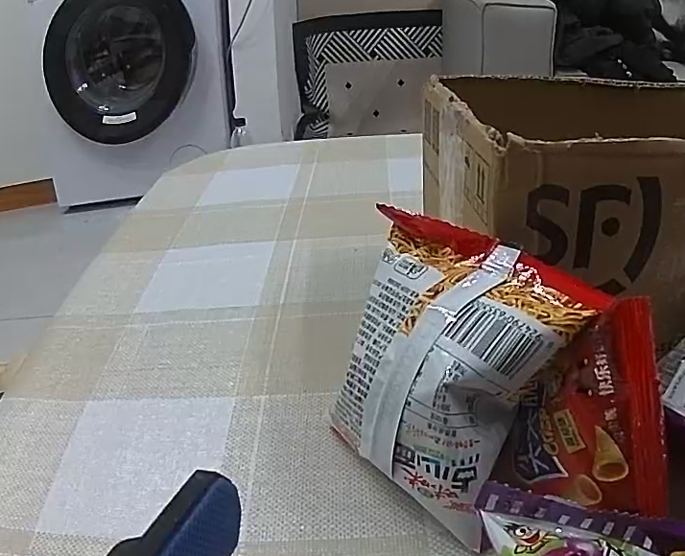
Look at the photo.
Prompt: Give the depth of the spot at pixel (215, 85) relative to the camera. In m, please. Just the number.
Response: 2.24

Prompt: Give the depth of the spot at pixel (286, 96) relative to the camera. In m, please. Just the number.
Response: 2.47

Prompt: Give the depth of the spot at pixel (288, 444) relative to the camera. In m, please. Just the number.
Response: 0.29

